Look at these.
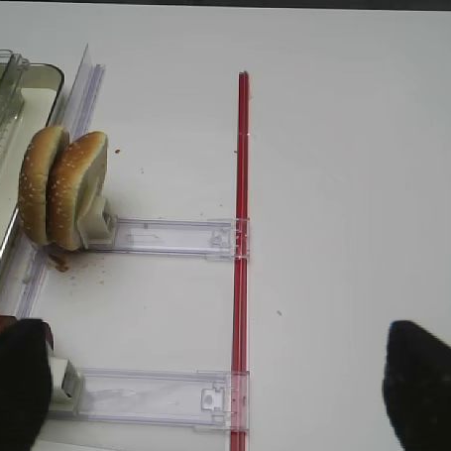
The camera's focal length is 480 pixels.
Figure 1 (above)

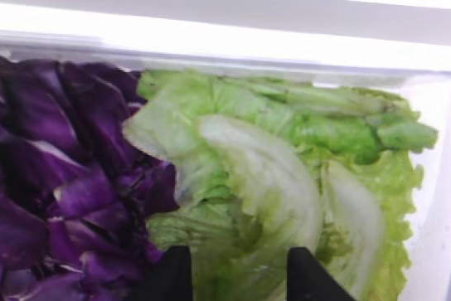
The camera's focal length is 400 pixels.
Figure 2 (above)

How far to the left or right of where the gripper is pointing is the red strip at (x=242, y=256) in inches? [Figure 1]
Right: 0.9 in.
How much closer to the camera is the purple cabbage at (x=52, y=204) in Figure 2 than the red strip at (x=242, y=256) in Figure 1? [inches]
10.0 in.
